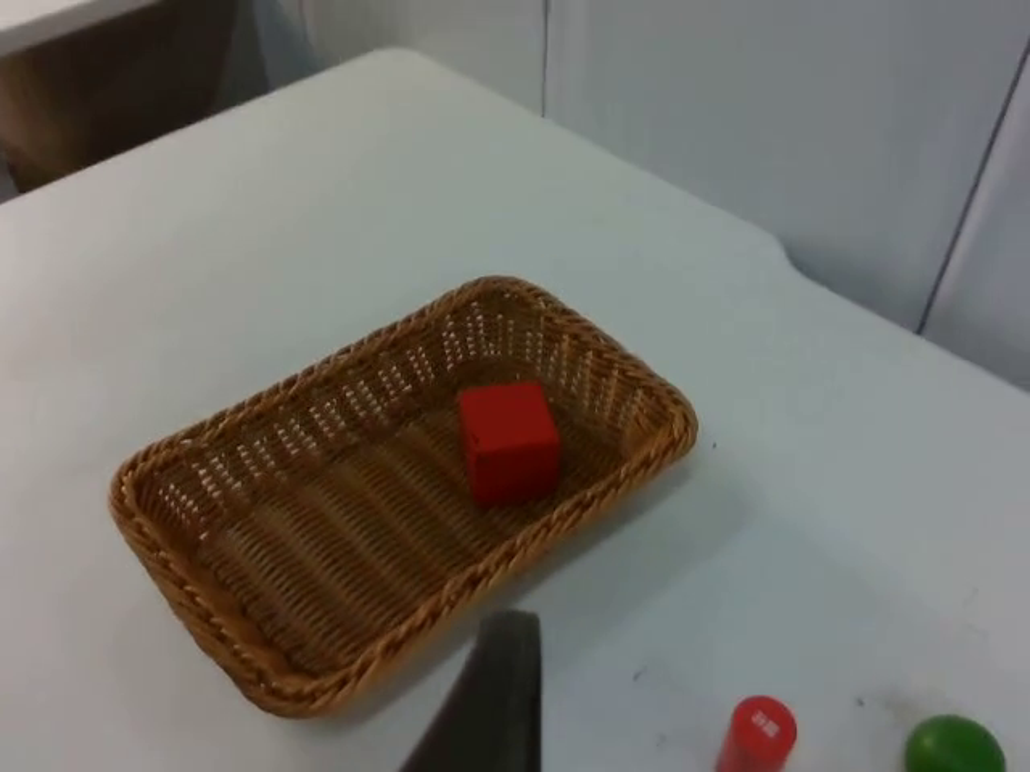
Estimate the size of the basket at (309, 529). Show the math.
Physical size ≈ 29.9 cm
Opposite edges: (181, 621), (591, 323)
Size in the image = √((591 - 181)² + (621 - 323)²) = 507 px
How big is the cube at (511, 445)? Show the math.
Physical size ≈ 7.0 cm
Opposite edges: (503, 385), (519, 502)
Size in the image = √((519 - 503)² + (502 - 385)²) = 118 px
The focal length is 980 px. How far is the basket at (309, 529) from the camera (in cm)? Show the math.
Depth = focal length · physical size / size in the image = 980 · 29.9 / 507 = 57.8 cm
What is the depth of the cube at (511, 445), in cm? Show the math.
Depth = focal length · physical size / size in the image = 980 · 7.0 / 118 = 58.1 cm
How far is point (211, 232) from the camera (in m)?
0.793
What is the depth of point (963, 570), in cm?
57.0
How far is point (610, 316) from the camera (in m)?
0.728
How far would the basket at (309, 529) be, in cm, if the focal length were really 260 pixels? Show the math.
Depth = focal length · physical size / size in the image = 260 · 29.9 / 507 = 15.3 cm
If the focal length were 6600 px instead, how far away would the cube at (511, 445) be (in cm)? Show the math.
Depth = focal length · physical size / size in the image = 6600 · 7.0 / 118 = 391.5 cm
